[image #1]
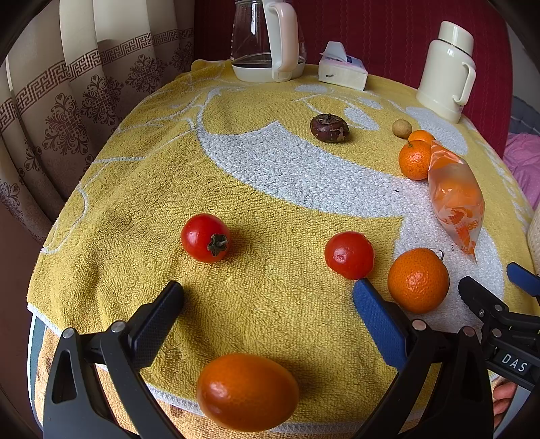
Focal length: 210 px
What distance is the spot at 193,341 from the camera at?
~9 centimeters.

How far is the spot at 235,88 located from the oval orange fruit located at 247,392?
~36 centimeters.

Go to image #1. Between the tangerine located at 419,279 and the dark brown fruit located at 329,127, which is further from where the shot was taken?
The dark brown fruit.

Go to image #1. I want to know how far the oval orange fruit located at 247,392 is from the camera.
~6 centimeters.

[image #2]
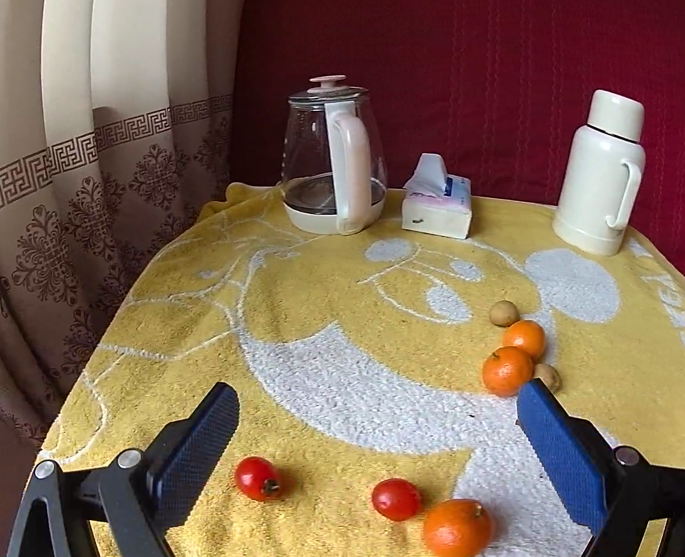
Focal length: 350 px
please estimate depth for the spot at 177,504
~7 centimeters.

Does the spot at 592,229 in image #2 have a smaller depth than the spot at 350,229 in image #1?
No.

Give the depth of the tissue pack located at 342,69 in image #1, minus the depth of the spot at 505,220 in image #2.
-21 centimeters.

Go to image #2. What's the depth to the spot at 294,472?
~20 centimeters.

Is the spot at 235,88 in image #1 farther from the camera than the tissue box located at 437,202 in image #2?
No.

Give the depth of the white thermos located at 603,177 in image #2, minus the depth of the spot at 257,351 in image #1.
28 centimeters.

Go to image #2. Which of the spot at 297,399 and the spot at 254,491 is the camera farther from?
The spot at 297,399.

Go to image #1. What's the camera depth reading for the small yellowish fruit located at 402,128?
~20 centimeters.

